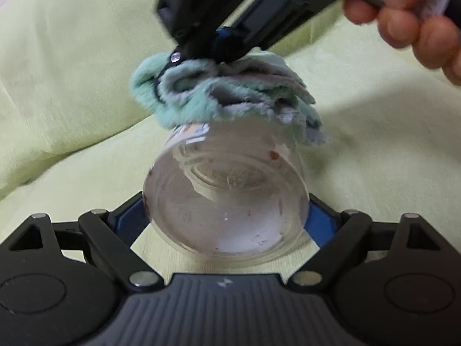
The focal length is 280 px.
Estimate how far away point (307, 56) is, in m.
0.570
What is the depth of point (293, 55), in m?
0.619
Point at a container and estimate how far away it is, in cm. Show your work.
Location: (216, 201)
Endpoints: (145, 204), (304, 183)
Apparent span = √((304 - 145)² + (204 - 183)²) = 160 px
Actual span ≈ 7.8 cm
Distance = focal length · actual span / apparent span = 280 · 7.8 / 160 = 13.7 cm
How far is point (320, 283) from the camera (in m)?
0.061
